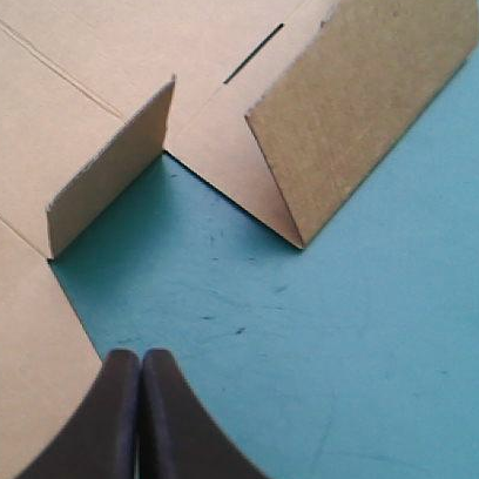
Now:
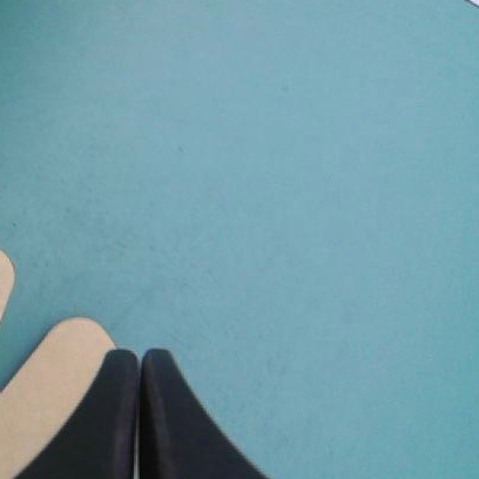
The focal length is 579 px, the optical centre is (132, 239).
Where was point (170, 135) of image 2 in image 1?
out of view
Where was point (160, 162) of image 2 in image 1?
out of view
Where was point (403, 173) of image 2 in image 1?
out of view
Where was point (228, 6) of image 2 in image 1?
out of view
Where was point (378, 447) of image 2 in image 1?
out of view
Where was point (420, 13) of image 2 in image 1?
out of view
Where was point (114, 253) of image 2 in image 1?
out of view
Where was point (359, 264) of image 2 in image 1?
out of view
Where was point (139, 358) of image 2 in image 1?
on the gripper
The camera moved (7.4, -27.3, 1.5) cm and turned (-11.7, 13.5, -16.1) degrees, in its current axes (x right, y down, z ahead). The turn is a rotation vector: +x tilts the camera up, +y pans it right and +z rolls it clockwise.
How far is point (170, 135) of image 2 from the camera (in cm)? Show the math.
Match in image 1: out of view, so can't triangulate
Depth by eye ≈ 37.1 cm
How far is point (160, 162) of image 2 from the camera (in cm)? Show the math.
Match in image 1: out of view, so can't triangulate
Depth by eye ≈ 36.8 cm
